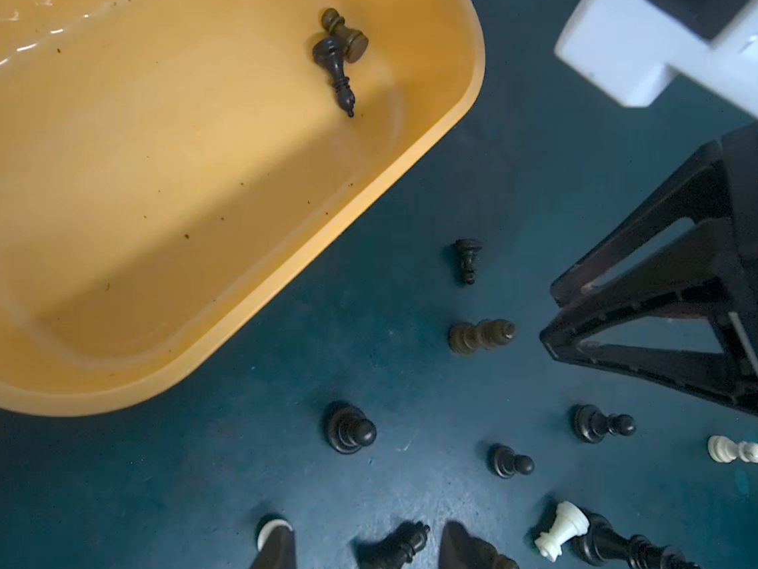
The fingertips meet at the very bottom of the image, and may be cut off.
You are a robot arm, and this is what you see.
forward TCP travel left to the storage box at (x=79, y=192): 12.8cm
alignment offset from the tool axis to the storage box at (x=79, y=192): 12.2cm left and 4.3cm up
